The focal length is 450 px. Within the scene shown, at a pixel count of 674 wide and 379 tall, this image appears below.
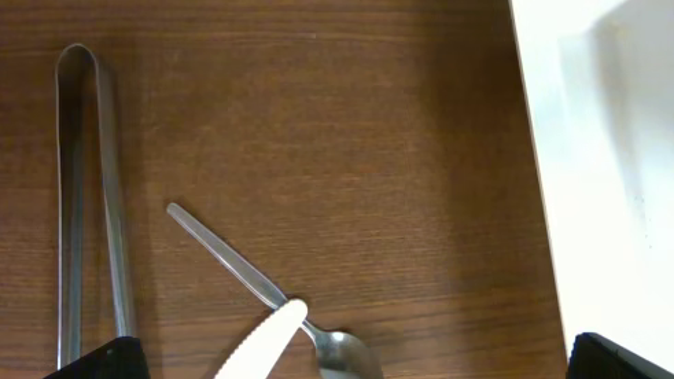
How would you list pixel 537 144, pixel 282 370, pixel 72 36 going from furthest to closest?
pixel 72 36, pixel 282 370, pixel 537 144

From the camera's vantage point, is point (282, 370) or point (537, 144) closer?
point (537, 144)

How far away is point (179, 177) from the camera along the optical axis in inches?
9.17

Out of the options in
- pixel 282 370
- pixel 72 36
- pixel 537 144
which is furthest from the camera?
pixel 72 36

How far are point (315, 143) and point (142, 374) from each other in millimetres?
156

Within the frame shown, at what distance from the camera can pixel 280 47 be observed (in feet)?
0.794

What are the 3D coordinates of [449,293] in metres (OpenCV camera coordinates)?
(0.058, 0.054, 0.227)

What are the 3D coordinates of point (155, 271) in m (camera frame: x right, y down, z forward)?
(-0.091, 0.041, 0.227)

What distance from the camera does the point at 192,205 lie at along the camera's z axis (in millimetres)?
231

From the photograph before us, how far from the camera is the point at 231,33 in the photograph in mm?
243

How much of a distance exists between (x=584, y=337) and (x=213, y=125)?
198 mm

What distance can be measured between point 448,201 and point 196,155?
0.133m

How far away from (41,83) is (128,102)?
4.6 centimetres

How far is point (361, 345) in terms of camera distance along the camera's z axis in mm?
219

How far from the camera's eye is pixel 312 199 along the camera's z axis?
9.13 inches

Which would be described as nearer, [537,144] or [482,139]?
[537,144]

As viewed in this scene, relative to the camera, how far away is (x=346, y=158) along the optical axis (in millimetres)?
235

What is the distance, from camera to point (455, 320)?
22.5 centimetres

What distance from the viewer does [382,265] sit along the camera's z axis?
0.228 m

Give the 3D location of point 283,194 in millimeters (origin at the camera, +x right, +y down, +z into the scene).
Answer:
(-27, 3, 232)

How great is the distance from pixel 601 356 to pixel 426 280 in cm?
14.8

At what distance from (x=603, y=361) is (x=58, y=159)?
250mm
